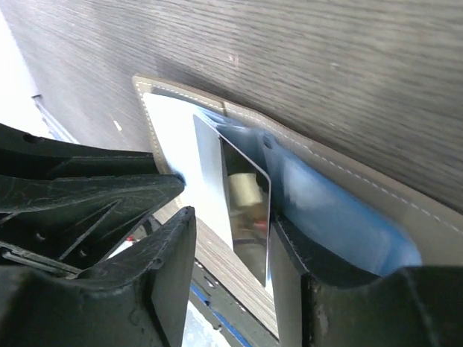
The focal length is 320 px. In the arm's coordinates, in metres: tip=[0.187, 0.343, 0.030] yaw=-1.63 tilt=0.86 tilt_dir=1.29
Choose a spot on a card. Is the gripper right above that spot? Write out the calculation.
Card: pixel (244, 209)
Where the gripper would land: (239, 211)
Gap right in the picture ~ 0.004 m
Gap up in the picture ~ 0.004 m
Picture right, in the arm's axes = (cos(yaw), sin(yaw)) = (cos(-1.63), sin(-1.63)) = (-0.059, -0.998)
Picture up, in the arm's axes = (-sin(yaw), cos(yaw)) = (0.998, -0.059)
Move = gap right * picture right + gap up * picture up = 0.004 * (-0.059, -0.998) + 0.004 * (0.998, -0.059) = (0.004, -0.004) m
Goal = tip + move = (0.187, 0.343) + (0.004, -0.004) = (0.191, 0.339) m
Length of the move = sqrt(0.004**2 + (-0.004)**2) = 0.006 m
Lined up (within 0.02 m)? 0.006 < 0.02, so yes
